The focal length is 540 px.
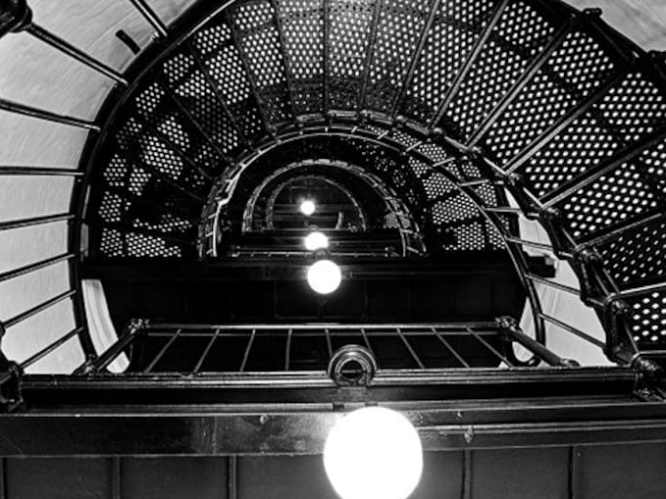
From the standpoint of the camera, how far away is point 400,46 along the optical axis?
333cm

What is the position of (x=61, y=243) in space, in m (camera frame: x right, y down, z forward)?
(-2.04, -0.04, 4.03)

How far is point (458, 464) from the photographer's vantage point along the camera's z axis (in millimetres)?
2061

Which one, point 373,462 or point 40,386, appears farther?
point 40,386

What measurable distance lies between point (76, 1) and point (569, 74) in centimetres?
263

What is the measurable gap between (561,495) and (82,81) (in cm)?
335

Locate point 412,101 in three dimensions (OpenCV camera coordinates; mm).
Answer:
(497, -927, 3380)

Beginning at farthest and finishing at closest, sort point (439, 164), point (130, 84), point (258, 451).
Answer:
point (439, 164) → point (130, 84) → point (258, 451)

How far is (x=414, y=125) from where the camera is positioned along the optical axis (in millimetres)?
3368

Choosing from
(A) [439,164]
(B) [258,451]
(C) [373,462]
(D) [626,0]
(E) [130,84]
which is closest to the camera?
(C) [373,462]

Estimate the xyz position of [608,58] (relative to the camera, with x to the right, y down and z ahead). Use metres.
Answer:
(1.49, -1.04, 2.94)

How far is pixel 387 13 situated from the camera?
3.25m

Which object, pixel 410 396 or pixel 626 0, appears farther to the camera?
pixel 626 0

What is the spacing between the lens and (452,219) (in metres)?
5.83

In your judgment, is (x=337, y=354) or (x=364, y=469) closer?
(x=364, y=469)

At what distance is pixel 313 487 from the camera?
6.72 ft

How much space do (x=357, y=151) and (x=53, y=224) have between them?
451cm

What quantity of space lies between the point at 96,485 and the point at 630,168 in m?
3.01

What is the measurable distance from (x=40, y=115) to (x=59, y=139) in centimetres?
156

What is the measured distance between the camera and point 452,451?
2.05 meters

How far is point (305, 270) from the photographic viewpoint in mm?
5158

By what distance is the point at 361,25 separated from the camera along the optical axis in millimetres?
3371

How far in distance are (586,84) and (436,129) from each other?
2.75 feet
